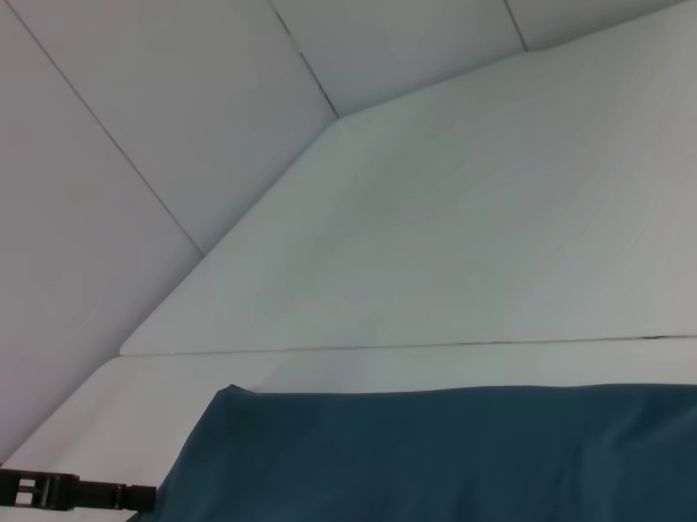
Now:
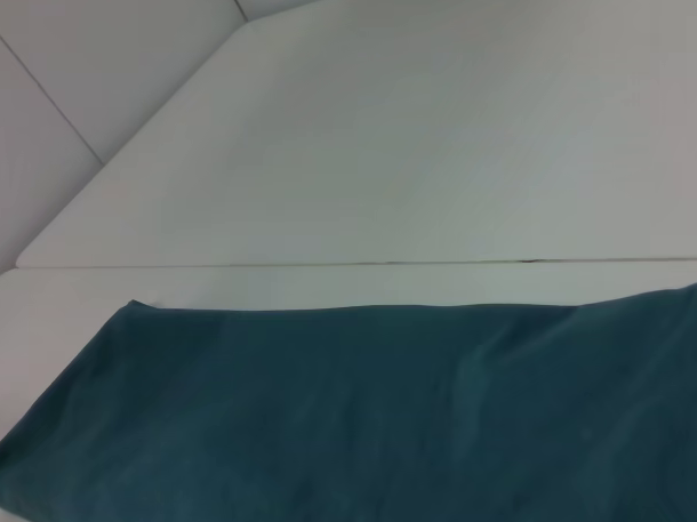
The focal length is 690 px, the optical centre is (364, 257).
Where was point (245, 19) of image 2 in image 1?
[336, 116]
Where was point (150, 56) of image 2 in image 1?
[248, 153]
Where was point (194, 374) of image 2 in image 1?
[296, 459]
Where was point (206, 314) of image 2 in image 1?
[306, 397]
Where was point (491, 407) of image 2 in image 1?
[628, 498]
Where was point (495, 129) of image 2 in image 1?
[601, 203]
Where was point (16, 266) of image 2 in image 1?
[120, 354]
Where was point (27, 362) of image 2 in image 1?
[129, 448]
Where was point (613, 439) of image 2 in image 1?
out of view
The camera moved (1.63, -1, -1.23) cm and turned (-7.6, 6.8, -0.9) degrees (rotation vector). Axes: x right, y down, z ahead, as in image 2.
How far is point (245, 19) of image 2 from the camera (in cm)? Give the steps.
In image 1: (336, 116)
Lens distortion: small
Corrected for the turn = (336, 116) rotated by (7.6, -6.8, 0.9) degrees = (254, 14)
Parallax in x = 254 - 245 = 9 px, too small to triangulate
Depth by eye ≈ 129.1 cm
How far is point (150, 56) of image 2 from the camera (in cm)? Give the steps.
In image 1: (248, 153)
Lens distortion: small
Corrected for the turn = (248, 153) rotated by (7.6, -6.8, 0.9) degrees = (159, 50)
Parallax in x = 159 - 150 = 9 px, too small to triangulate
Depth by eye ≈ 112.9 cm
